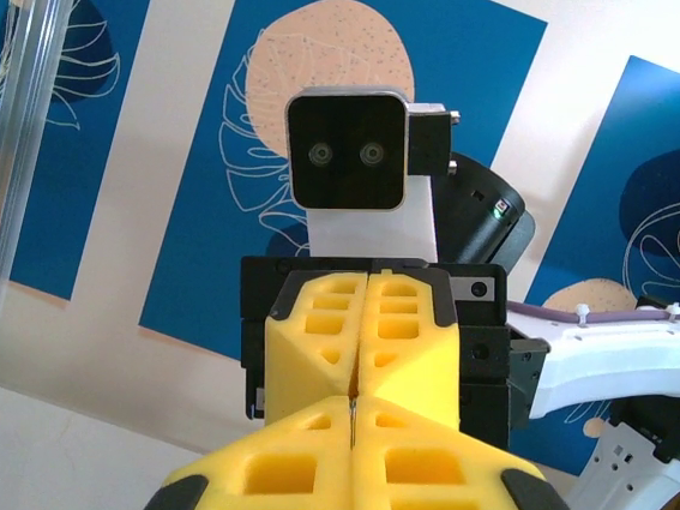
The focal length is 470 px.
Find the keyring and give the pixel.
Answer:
(353, 414)

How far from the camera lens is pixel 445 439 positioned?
0.073m

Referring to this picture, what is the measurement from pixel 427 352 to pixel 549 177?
642mm

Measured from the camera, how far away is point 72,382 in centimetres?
75.1

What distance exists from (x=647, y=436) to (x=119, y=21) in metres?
0.783

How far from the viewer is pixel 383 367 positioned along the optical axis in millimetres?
103

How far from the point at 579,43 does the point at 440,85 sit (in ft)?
0.653

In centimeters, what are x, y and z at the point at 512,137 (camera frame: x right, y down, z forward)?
(24.5, -16.7, 66.1)

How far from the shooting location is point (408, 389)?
103mm

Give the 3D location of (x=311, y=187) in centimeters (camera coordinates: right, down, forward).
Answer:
(-1.0, -2.4, 17.1)

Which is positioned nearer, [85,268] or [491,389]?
[491,389]

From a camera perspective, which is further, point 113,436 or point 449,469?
point 113,436

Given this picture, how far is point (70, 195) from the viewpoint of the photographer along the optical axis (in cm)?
69.7

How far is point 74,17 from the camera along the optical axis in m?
0.648

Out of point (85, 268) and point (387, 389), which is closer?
point (387, 389)

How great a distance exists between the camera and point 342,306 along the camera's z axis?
0.136 metres

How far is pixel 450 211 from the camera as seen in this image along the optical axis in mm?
242

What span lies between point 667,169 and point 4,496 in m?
0.938
